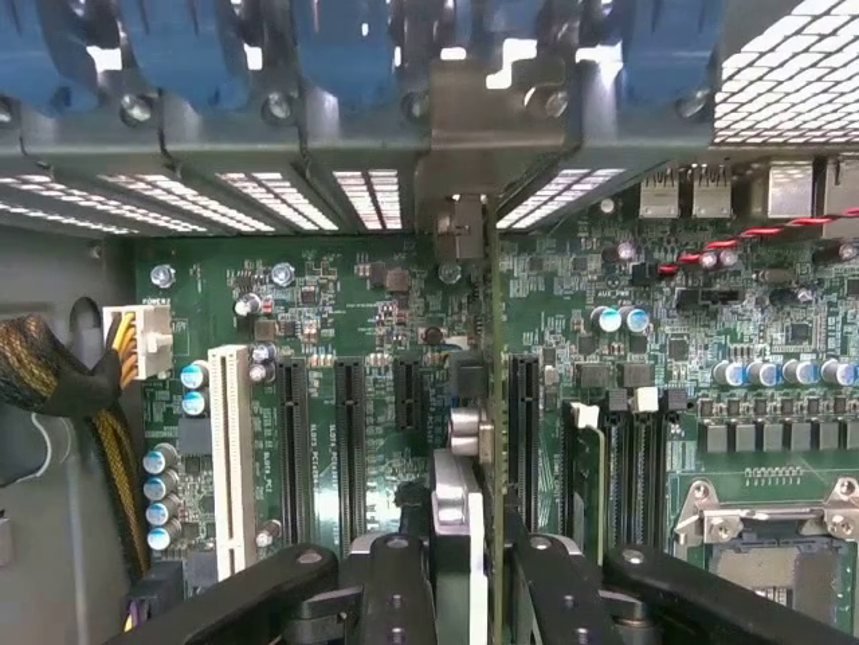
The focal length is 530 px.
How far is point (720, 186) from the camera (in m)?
0.173
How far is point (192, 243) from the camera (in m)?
0.184
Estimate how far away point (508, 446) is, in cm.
18.9
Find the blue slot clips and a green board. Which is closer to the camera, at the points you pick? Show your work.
Blue slot clips: pixel (336, 54), depth ≈ 6.5 cm
Green board: pixel (363, 323), depth ≈ 18.8 cm
Compare the depths: 6.5 < 18.8
Answer: blue slot clips
